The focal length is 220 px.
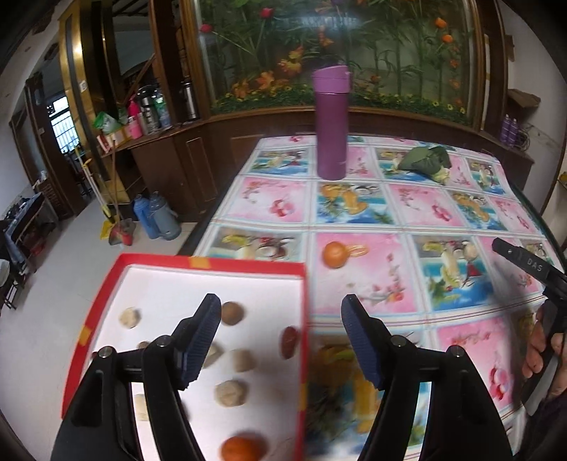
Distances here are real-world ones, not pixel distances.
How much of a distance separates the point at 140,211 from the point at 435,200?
1.682 metres

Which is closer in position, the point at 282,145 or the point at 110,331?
the point at 110,331

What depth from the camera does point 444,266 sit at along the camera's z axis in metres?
0.236

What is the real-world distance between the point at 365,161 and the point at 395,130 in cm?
87.1

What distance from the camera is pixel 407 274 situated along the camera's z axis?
239 millimetres

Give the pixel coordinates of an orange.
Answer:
(243, 448)

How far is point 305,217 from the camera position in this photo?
13.22 inches

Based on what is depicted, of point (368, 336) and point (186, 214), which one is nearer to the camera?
point (368, 336)

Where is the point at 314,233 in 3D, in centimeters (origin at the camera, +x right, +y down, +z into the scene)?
(4.8, -0.9, 31.0)

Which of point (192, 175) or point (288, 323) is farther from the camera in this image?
point (192, 175)

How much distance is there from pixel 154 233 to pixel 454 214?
1.767 m

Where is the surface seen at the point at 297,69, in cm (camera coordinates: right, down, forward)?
(8.9, -93.8, 93.2)

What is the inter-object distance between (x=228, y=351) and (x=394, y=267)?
0.217 m

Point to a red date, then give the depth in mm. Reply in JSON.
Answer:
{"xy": [290, 341], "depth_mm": 186}

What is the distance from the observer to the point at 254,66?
38.32 inches

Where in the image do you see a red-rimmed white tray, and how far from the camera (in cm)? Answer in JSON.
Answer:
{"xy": [213, 263], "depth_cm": 24.5}

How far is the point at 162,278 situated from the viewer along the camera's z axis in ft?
0.830

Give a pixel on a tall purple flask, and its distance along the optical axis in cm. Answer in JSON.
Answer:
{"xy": [332, 122], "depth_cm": 33.4}

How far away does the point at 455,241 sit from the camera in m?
0.262

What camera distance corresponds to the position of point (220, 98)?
1141mm

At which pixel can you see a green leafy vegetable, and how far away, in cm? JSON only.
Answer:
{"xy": [427, 163], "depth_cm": 37.8}

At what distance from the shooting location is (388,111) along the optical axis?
0.975 meters
